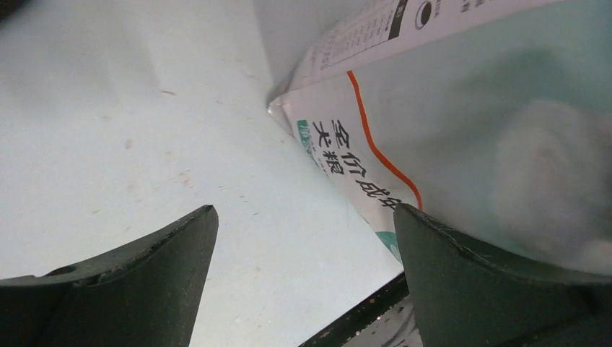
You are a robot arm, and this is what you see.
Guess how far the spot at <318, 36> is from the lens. 23.2 centimeters
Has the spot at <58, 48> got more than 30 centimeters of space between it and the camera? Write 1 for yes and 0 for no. 0
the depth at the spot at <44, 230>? 16.2 centimeters
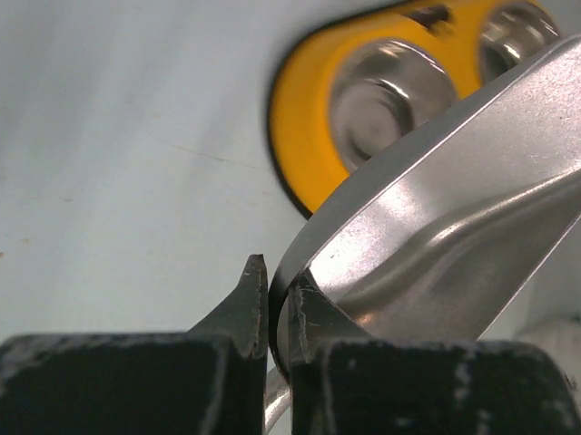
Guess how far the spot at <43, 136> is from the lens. 27.2 centimeters
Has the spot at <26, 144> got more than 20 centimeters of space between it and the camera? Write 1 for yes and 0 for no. 1
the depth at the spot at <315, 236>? 12.0 centimeters
